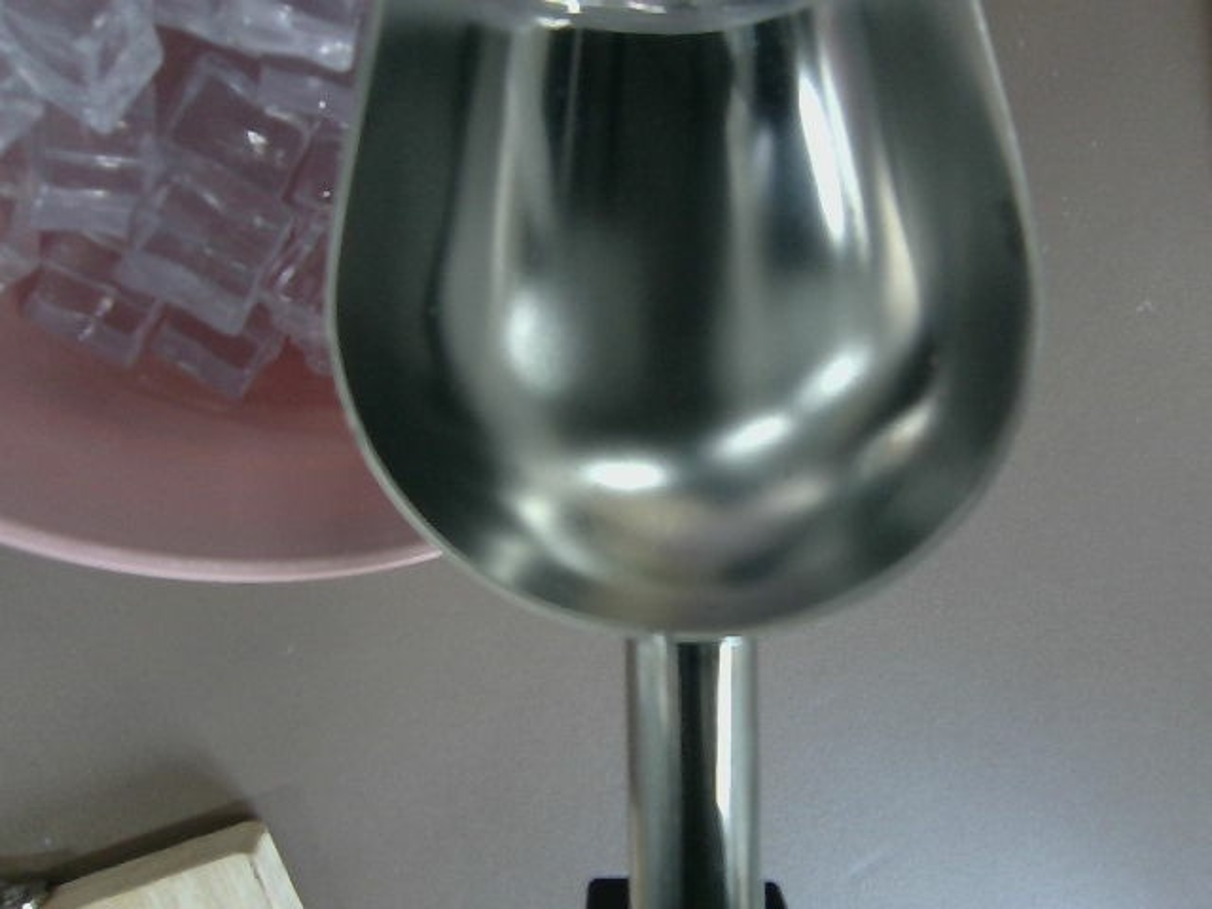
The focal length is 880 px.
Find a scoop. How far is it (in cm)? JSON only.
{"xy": [684, 294], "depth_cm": 14.7}
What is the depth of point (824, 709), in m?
0.283
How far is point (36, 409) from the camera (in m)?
0.168
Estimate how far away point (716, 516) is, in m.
0.136
